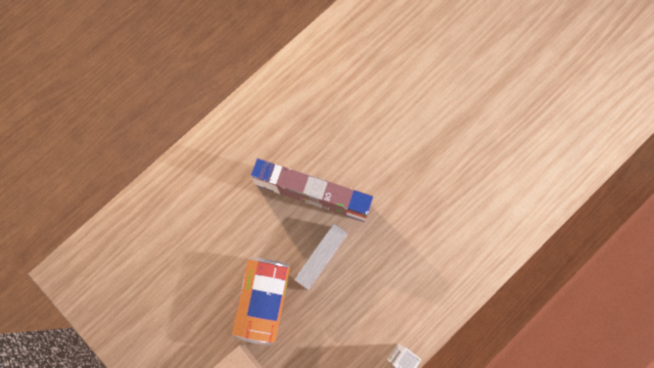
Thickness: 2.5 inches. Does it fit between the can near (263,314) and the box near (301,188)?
Yes
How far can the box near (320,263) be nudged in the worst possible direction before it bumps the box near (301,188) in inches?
Roughly 0.9 inches
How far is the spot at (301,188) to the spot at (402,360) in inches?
Roughly 11.1 inches
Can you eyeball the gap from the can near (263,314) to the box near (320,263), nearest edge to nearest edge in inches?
Roughly 0.4 inches
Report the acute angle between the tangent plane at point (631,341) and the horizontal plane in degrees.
Roughly 90°
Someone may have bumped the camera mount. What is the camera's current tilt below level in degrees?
Roughly 79°
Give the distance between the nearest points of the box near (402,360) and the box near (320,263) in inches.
Roughly 6.3 inches
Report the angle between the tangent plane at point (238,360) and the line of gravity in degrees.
Roughly 90°
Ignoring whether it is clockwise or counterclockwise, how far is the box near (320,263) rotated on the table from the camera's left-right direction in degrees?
Roughly 55°
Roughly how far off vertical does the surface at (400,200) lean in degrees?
Roughly 90°
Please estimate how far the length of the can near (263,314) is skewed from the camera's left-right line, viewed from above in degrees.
Roughly 79°
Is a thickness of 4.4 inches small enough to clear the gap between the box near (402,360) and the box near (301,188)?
Yes
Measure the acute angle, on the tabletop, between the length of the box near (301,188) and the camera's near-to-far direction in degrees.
Roughly 69°
